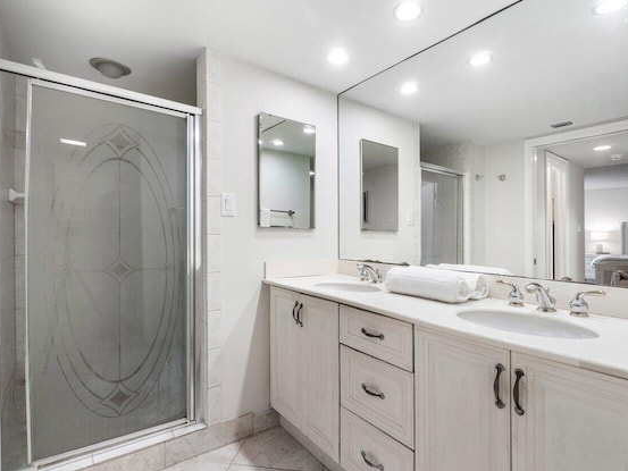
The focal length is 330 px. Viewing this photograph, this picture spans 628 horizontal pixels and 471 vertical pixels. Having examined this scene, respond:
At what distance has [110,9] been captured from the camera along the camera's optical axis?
4.81 ft

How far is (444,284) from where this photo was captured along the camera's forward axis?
1.31 m

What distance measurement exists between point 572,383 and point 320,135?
6.08 feet

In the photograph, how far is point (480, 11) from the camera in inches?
54.8

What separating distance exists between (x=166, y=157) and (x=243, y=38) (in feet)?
2.39

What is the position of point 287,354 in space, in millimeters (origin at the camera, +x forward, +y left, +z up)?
(1795, 137, -647)

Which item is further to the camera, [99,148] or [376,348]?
[99,148]

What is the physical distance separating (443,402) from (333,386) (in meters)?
0.57

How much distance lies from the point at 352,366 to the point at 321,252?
3.13 feet

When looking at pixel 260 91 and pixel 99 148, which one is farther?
pixel 260 91

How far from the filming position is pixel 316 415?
61.5 inches

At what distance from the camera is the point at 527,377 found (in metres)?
0.82

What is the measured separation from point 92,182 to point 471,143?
1866 mm

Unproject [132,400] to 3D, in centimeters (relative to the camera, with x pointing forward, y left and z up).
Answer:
(171, 91, -83)

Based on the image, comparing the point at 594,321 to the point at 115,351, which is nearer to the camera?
the point at 594,321

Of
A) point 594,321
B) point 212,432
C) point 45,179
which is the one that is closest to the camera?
point 594,321

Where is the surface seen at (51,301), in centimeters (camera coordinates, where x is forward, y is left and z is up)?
(151, 116, -29)

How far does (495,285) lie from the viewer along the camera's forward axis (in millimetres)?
1442

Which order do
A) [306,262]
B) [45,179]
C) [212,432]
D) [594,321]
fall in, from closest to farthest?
[594,321], [45,179], [212,432], [306,262]

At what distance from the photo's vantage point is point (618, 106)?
112 cm

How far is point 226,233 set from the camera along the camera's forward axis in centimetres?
183

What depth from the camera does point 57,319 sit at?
153 cm

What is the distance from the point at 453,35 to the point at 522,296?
1263mm
